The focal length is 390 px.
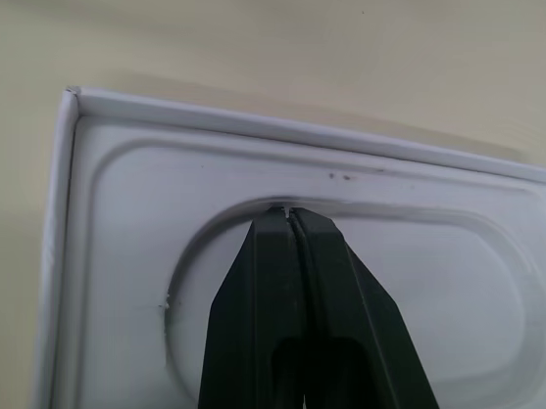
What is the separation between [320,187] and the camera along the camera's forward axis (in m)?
0.104

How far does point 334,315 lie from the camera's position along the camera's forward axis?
61mm

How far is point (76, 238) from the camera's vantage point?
0.257 ft

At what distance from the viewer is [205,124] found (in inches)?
3.65

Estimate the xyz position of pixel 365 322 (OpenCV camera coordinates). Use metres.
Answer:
(0.014, 0.019, 0.062)

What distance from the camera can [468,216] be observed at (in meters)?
0.126

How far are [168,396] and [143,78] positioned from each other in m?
0.077

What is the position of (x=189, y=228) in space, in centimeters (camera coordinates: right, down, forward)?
(-2.0, 0.6, 9.0)

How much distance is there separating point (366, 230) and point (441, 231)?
0.028 m

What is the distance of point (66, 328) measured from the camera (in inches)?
2.86

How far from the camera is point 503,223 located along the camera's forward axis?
5.14 inches

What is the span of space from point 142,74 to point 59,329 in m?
0.065

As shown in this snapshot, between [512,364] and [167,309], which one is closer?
[167,309]

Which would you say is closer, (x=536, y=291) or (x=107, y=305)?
(x=107, y=305)

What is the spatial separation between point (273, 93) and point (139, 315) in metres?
0.071

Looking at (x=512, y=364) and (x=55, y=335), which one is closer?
(x=55, y=335)

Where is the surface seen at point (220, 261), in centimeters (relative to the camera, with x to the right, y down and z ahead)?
(-1.3, 1.4, 9.4)

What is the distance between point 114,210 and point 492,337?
0.380 feet

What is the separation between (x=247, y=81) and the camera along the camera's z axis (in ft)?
0.368

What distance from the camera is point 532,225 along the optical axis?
136 millimetres
